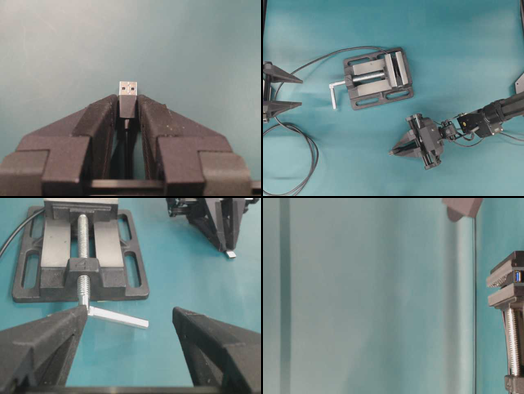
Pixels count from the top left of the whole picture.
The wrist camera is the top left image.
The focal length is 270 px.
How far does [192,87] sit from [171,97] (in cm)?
1.4

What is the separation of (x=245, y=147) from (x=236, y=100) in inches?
1.12

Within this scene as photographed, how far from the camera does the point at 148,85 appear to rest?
159 millimetres

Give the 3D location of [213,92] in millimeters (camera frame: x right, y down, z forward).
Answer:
(50, -5, 158)

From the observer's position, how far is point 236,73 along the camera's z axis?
0.164 m

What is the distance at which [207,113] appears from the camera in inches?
6.01

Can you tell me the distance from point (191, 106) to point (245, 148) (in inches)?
1.44

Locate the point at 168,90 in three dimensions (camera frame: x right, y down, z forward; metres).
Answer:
(0.024, -0.007, 0.157)

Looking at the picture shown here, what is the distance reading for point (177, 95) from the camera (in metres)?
0.156

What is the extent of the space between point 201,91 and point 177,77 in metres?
0.016

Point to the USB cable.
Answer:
(127,100)

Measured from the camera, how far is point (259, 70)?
16.4 cm

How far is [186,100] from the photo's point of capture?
0.509ft

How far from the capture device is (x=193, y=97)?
0.512ft

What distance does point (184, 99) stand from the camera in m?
0.155
